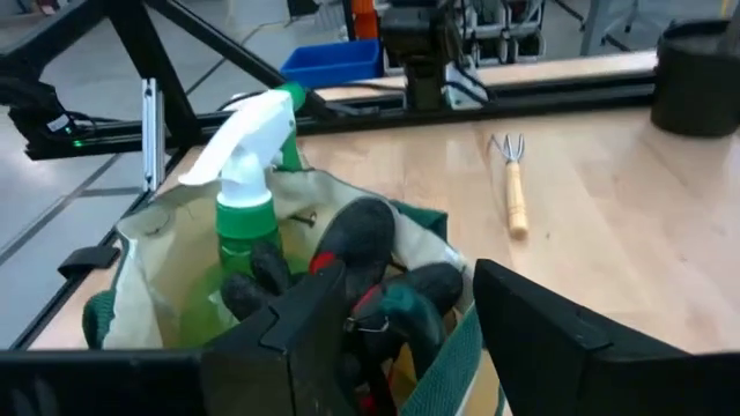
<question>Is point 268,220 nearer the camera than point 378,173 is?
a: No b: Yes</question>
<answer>b</answer>
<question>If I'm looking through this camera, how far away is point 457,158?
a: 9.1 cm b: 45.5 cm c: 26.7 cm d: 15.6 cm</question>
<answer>b</answer>
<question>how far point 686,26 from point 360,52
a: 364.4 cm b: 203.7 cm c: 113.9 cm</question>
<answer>b</answer>
